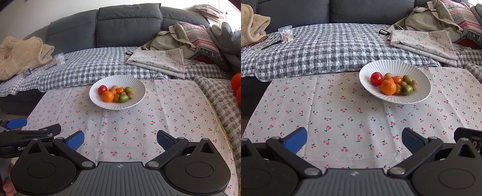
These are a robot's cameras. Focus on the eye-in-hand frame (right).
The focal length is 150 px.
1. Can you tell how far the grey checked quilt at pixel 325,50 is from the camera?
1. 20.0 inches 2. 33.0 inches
1
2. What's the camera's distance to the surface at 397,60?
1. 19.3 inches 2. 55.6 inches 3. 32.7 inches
1
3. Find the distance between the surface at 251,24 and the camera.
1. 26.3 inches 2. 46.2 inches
1
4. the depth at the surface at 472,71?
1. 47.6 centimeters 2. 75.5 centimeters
1
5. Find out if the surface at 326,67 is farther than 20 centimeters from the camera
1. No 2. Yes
2
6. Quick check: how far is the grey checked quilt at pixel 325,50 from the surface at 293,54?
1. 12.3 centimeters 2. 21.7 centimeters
1
